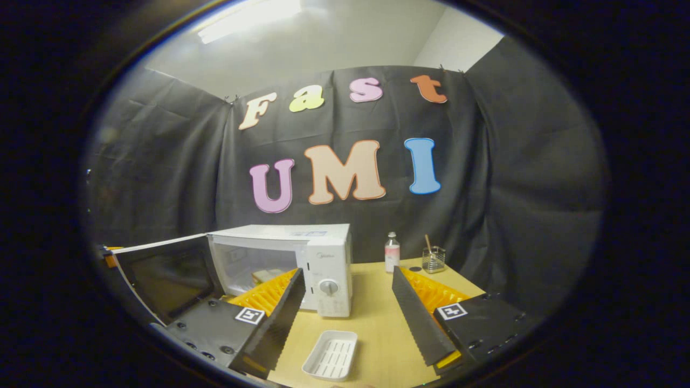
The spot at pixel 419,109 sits 75.4 cm from the camera.
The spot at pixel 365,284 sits 55.7 cm from the camera.
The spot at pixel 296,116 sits 85.4 cm from the camera.
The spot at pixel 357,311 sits 38.5 cm from the camera.
